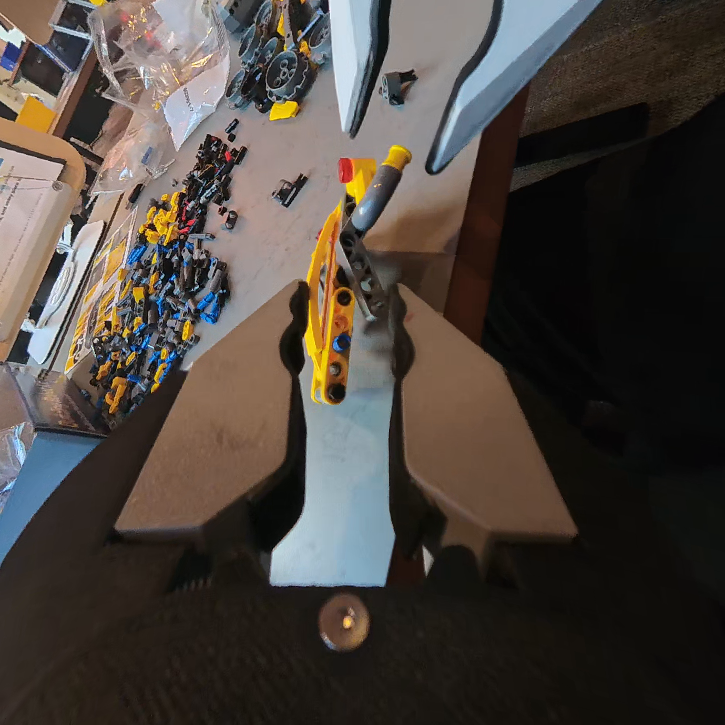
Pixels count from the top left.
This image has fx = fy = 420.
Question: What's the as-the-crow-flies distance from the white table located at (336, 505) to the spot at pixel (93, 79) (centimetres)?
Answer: 213.8 centimetres

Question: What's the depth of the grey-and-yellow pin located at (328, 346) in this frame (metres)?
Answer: 0.141 metres

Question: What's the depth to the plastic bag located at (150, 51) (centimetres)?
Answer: 44.2 centimetres

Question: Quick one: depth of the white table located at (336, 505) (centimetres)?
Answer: 17.6 centimetres

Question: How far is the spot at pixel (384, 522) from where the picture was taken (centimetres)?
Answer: 15.9 centimetres

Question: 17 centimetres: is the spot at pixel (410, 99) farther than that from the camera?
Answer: yes

